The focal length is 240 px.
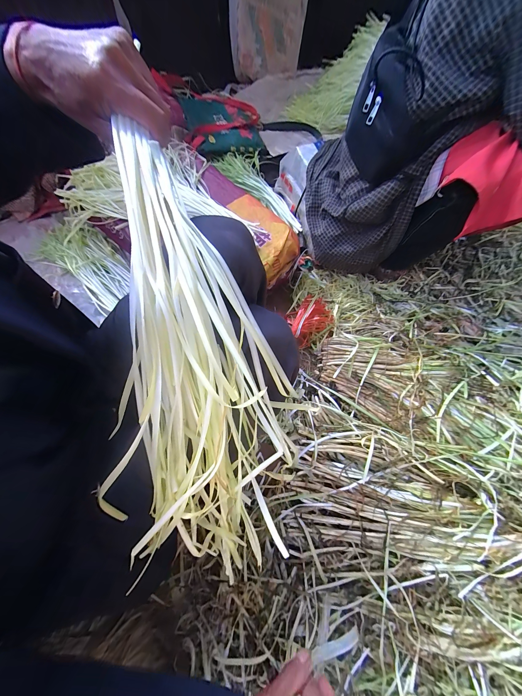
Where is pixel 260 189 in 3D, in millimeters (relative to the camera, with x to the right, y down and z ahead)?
(-2, -599, 888)

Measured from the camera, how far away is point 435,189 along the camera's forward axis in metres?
0.51

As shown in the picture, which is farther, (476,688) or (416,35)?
(416,35)

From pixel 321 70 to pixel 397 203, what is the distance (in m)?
1.60

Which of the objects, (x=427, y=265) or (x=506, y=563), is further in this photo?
(x=427, y=265)

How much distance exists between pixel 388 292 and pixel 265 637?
88.3 centimetres

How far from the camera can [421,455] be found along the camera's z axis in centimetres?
47.9

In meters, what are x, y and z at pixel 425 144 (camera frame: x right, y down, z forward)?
(0.348, -0.431, 0.497)

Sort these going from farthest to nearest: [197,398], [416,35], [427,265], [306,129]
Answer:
[306,129] → [427,265] → [416,35] → [197,398]

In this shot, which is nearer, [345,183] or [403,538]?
[403,538]

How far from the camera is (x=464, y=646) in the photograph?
16.37 inches

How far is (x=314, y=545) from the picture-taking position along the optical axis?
1.517 ft

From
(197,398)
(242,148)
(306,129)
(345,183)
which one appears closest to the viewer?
(197,398)

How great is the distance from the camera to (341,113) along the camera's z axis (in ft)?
3.98

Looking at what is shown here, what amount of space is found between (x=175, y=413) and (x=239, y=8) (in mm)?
1894

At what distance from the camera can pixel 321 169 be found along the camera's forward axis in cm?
77.9

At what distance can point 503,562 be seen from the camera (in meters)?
0.41

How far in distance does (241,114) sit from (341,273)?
997mm

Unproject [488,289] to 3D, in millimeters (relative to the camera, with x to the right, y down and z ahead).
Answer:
(705, -180, 727)

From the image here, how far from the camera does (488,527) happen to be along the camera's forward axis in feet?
1.41

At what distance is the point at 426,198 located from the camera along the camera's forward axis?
0.53m

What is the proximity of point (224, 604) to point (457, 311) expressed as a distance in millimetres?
920

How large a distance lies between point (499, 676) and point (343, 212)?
101.1 cm
